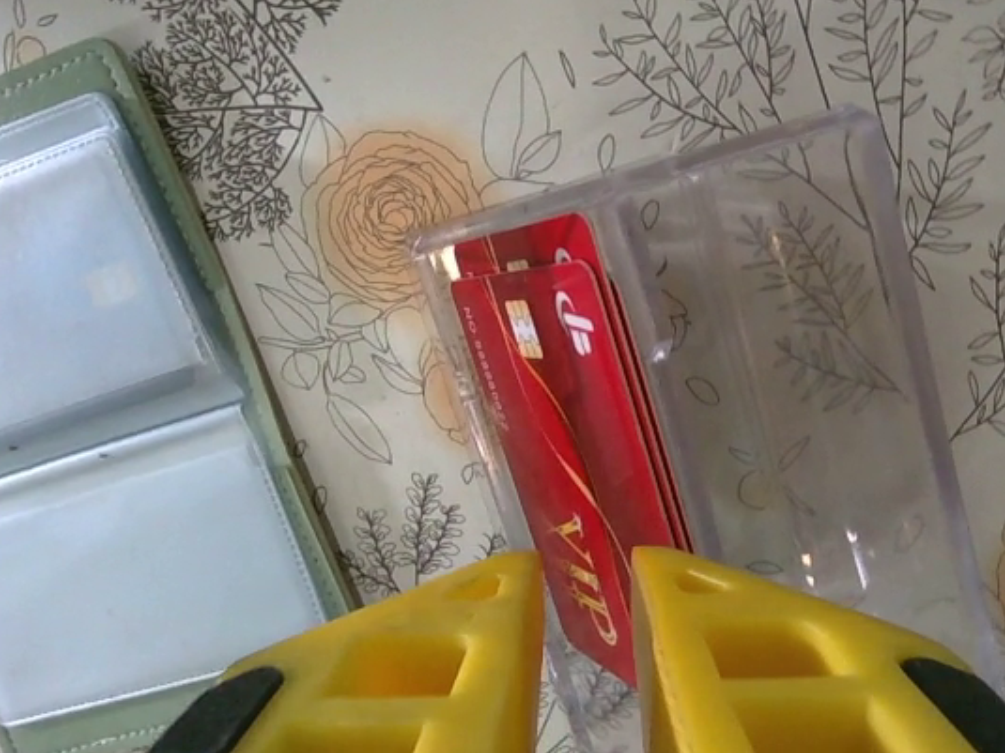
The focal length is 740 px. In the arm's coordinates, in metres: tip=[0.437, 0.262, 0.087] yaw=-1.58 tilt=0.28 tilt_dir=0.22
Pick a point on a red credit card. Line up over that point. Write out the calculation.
Red credit card: pixel (579, 549)
Going straight down, the gripper lands at: (596, 485)
Gap right in the image ≈ -0.004 m
Gap up in the image ≈ -0.019 m
Image right, in the arm's axes = (cos(yaw), sin(yaw)) = (cos(-1.58), sin(-1.58)) = (-0.009, -1.000)
Image up, in the arm's axes = (-sin(yaw), cos(yaw)) = (1.000, -0.009)
Move = gap right × image right + gap up × image up = -0.004 × (-0.009, -1.000) + (-0.019) × (1.000, -0.009) = (-0.019, 0.004) m
Goal = tip + move = (0.437, 0.262) + (-0.019, 0.004) = (0.418, 0.266) m
Length of the move = √((-0.019)² + 0.004²) = 0.019 m
Lined up before moving (within 0.02 m)? 0.019 < 0.02, so yes
